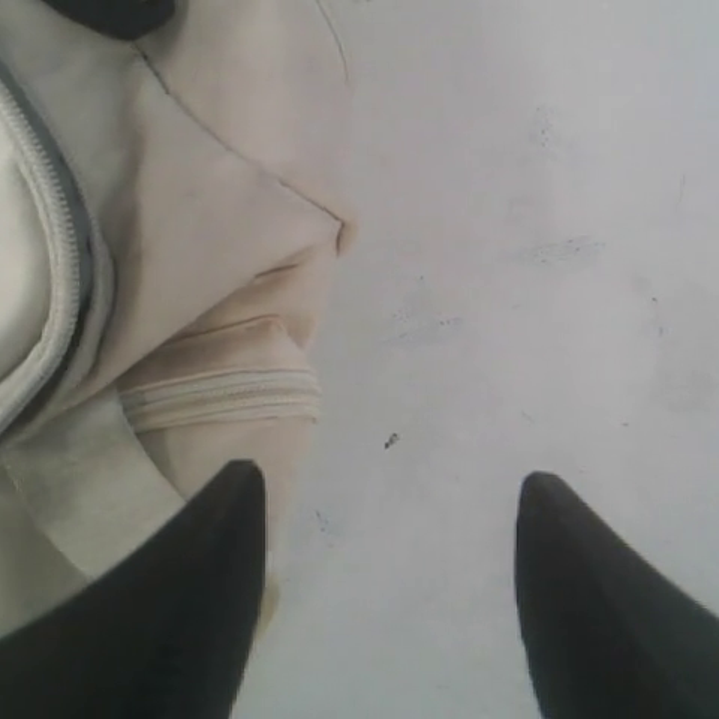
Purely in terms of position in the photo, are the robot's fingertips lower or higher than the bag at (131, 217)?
lower
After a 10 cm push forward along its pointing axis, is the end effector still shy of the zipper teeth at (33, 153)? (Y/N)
N
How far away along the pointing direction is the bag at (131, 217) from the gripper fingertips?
6.6 cm
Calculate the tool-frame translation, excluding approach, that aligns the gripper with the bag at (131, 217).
5.8 cm to the left; 3.7 cm up
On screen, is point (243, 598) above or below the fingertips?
below
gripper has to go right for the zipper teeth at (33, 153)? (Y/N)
N
